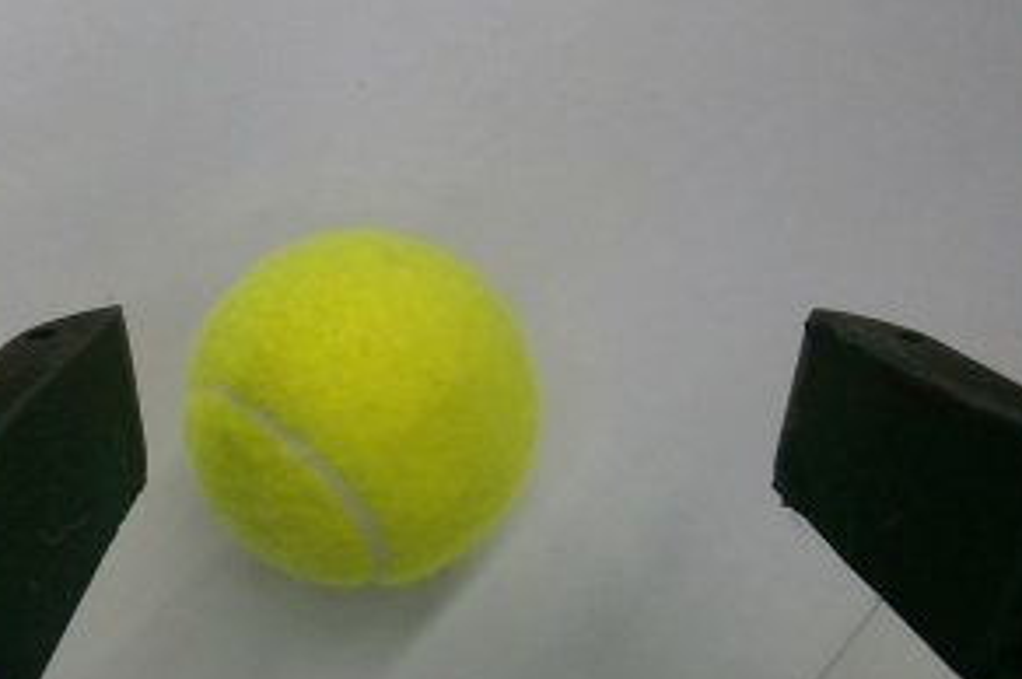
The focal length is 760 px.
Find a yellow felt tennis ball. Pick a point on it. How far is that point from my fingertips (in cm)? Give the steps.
Where the fingertips would meet: pixel (446, 380), depth: about 10.8 cm
Yellow felt tennis ball: pixel (358, 421), depth: about 11.5 cm
Ahead = object depth - fingertip depth = 11.5 - 10.8 = 0.7 cm
Right of the fingertips: about -1.3 cm
Down from the fingertips: about 0.6 cm
Straight-line distance = sqrt(ahead^2 + right^2 + down^2) = sqrt(0.7^2 + (-1.3)^2 + 0.6^2) = 1.6 cm
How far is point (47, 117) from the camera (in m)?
0.190
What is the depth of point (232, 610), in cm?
16.3
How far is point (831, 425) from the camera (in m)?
0.089
